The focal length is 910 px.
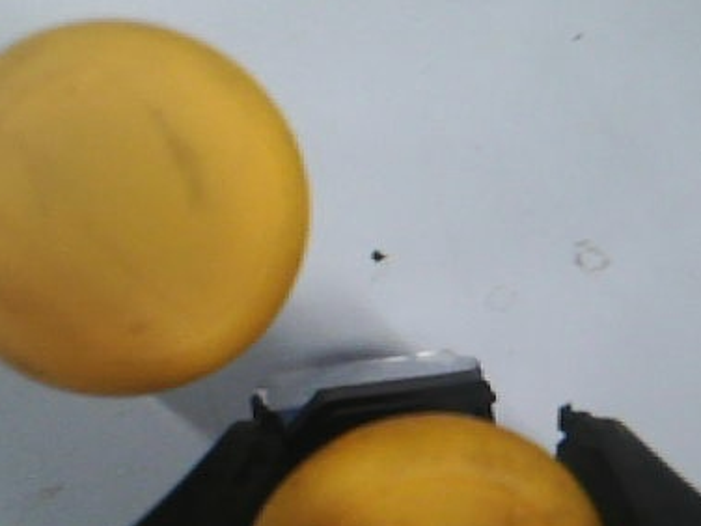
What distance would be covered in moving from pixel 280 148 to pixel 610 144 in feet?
0.389

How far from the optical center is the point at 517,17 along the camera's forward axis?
0.190 meters

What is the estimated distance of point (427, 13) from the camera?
0.602 feet

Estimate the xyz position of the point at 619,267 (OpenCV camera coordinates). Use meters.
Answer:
(0.059, 0.001, 0.198)

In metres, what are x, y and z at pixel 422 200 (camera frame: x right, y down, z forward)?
(0.014, -0.013, 0.183)

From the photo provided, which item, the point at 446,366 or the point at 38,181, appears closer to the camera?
the point at 38,181

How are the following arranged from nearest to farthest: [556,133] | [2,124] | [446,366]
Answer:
[2,124] → [446,366] → [556,133]

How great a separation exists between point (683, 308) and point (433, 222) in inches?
2.56

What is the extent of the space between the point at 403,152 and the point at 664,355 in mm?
77

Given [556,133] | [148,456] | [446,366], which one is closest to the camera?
[446,366]

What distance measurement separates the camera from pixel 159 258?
3.72 inches

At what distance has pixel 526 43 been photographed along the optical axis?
0.625 feet

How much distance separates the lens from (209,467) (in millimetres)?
110

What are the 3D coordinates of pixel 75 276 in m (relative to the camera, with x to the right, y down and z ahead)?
(-0.027, 0.001, 0.092)

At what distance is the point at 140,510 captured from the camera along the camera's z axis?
0.166 m

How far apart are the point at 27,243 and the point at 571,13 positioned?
139 mm

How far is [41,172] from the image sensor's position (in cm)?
9.1

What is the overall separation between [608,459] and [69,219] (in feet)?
0.215

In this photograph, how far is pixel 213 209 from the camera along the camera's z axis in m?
0.096

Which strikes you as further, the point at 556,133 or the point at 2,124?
the point at 556,133

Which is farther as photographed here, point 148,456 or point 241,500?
point 148,456

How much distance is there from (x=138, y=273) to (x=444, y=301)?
100 mm

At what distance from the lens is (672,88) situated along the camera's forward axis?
202 mm
